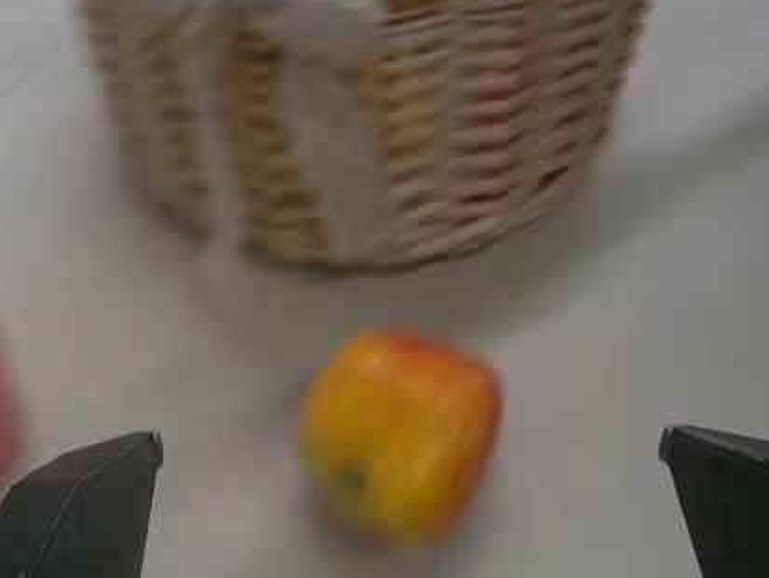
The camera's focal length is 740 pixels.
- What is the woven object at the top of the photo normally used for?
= It is normally used for holding or carrying things such as fruit.
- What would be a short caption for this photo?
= Gripper approaching a yellow-red fruit near a basket
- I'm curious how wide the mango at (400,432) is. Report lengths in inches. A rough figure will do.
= 2
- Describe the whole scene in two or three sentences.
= A yellow and red fruit-like object lies on a pale surface between two dark gripper fingers. Behind it stands a light-brown wicker basket with whitish ribbon-like strips on its side. Part of a blurry pinkish-red object shows at the left edge.
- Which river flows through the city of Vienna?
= The Danube flows through Vienna.
